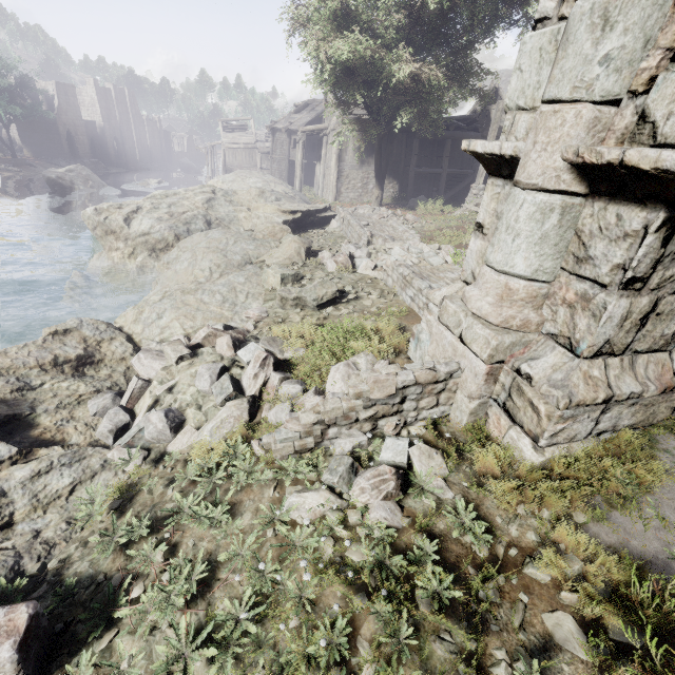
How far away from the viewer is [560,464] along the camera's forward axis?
3.03 metres

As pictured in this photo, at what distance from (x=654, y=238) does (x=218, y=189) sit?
17357 millimetres

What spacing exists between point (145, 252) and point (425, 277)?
424 inches

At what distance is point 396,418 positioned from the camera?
12.2ft

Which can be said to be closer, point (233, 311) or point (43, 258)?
point (233, 311)

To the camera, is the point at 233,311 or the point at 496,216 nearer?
the point at 496,216

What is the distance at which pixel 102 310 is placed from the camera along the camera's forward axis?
38.0 ft

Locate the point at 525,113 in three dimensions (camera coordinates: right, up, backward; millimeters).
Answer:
(1826, 2174, -3273)

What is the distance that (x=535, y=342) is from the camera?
128 inches

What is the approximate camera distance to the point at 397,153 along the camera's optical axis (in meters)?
24.8

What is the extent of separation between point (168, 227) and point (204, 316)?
7.68m

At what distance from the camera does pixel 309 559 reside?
268 cm

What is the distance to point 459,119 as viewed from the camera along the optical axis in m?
24.5

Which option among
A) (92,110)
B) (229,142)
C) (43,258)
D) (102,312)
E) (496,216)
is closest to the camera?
(496,216)

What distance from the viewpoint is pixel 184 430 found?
4.48 meters

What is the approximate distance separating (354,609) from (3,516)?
3.98 meters

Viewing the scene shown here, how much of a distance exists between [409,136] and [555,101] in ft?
83.8

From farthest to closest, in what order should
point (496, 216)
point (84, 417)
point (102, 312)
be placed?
point (102, 312) > point (84, 417) > point (496, 216)

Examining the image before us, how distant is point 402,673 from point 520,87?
4.83m

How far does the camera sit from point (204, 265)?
9.57 m

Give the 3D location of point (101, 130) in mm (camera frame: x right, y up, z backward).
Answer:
(-40357, 35481, -57781)

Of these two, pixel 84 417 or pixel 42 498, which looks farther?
pixel 84 417

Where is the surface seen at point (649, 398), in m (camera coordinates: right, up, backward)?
(2.89, -0.56, -3.13)
